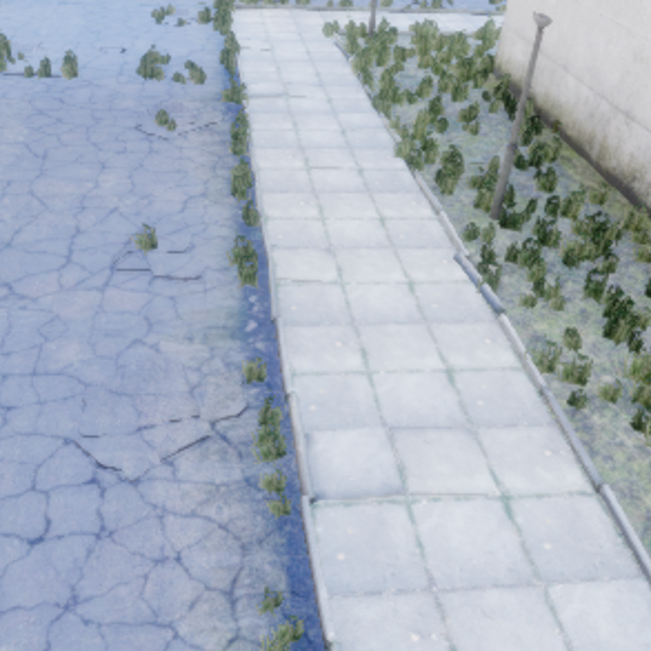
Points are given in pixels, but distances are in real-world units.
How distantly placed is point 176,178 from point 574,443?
27.2 ft

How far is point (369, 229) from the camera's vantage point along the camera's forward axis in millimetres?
11813

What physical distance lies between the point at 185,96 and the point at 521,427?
11.7 m

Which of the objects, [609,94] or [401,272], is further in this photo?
[609,94]

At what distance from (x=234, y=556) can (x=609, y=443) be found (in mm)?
4428

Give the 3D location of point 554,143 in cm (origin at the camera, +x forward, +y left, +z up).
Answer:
(1452, -453, 366)

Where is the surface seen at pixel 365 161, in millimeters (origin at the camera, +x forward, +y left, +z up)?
(14092, -743, 3264)

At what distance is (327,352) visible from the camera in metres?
9.10

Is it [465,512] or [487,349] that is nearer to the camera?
[465,512]

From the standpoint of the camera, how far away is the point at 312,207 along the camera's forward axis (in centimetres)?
1230

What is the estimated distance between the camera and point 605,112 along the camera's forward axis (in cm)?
1417

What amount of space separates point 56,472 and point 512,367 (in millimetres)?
5575

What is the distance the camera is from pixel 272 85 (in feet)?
56.6

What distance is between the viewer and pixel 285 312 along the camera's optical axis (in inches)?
383

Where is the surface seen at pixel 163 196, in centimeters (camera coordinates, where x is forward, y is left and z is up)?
(1220, 287, 226)

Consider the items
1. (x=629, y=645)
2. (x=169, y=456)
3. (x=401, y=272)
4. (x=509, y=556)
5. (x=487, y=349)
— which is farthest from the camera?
(x=401, y=272)

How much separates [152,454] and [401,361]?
3.36m

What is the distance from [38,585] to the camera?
6109 millimetres

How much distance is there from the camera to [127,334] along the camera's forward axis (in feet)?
29.6

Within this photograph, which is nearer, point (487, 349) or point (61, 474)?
point (61, 474)

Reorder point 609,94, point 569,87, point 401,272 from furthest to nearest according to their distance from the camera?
point 569,87 > point 609,94 > point 401,272

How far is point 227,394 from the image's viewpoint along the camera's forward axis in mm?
8238

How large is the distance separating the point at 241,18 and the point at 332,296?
52.1 ft
